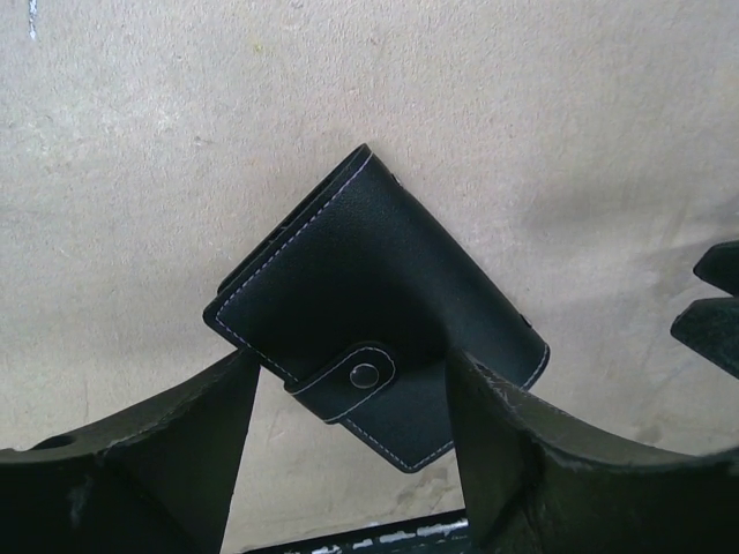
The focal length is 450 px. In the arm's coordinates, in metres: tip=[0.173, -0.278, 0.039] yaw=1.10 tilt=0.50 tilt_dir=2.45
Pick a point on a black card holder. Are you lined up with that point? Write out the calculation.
Black card holder: pixel (370, 305)
Spot straight below the gripper: (350, 354)
Offset right in the image ≈ 0.007 m
Offset up in the image ≈ 0.016 m
Image right, in the arm's axes = (cos(yaw), sin(yaw)) = (cos(1.10), sin(1.10)) = (0.454, 0.891)
Image up, in the arm's axes = (-sin(yaw), cos(yaw)) = (-0.891, 0.454)
Move = offset right · image right + offset up · image up = 0.007 · (0.454, 0.891) + 0.016 · (-0.891, 0.454) = (-0.011, 0.014) m
New position = tip + move = (0.173, -0.278) + (-0.011, 0.014) = (0.162, -0.264) m
Length of the move = √((-0.011)² + 0.014²) = 0.018 m
Lined up (within 0.02 m)? 0.018 < 0.02, so yes
